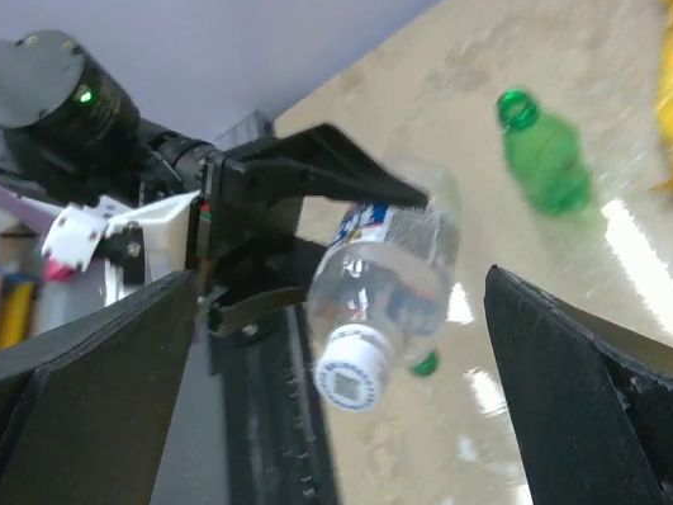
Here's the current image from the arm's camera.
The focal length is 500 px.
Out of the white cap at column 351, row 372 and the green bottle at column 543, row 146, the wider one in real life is the green bottle.
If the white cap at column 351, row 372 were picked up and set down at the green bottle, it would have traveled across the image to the right.
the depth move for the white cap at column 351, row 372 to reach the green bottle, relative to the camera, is farther
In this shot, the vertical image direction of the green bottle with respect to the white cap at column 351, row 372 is up.
